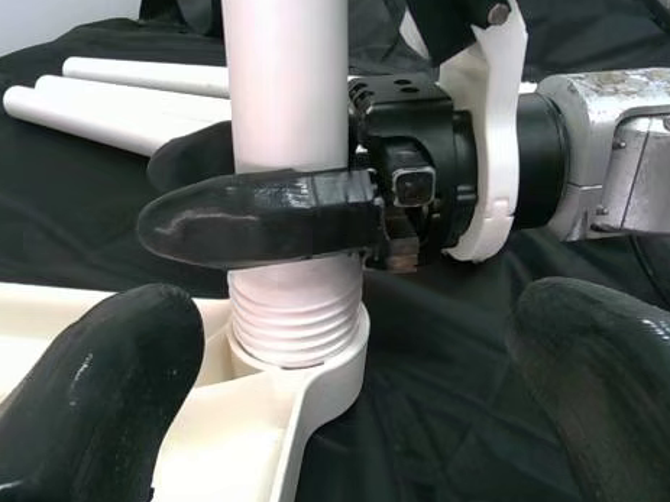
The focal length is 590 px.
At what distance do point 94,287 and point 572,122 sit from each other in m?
0.234

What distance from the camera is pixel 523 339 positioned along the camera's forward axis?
0.099 m

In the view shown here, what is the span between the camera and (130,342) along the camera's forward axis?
0.075m

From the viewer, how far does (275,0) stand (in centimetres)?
15.9

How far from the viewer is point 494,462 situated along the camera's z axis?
0.720 ft

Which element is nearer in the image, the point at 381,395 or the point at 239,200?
the point at 239,200

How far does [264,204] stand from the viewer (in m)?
0.163

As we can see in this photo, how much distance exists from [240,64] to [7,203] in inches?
10.79

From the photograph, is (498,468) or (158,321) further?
(498,468)

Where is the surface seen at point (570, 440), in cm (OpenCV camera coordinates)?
(3.3, 2.7, 8.3)

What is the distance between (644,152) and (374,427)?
138mm

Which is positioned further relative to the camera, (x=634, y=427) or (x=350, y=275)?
(x=350, y=275)

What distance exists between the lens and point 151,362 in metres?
0.078

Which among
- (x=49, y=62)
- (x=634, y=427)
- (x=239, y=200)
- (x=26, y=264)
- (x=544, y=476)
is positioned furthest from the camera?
(x=49, y=62)

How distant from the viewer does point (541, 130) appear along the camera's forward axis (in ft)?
0.660

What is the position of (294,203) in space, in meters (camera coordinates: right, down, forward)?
(-0.012, -0.013, 0.165)

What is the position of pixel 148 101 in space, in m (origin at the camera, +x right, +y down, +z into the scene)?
(-0.134, -0.107, 0.418)

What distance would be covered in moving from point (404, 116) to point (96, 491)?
14.8cm

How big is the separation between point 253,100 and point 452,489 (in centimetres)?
15.0

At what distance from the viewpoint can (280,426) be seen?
0.689 ft

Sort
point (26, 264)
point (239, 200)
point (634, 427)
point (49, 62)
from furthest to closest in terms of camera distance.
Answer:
point (49, 62) → point (26, 264) → point (239, 200) → point (634, 427)

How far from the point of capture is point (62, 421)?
0.060 meters

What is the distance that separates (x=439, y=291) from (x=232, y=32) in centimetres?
17.3
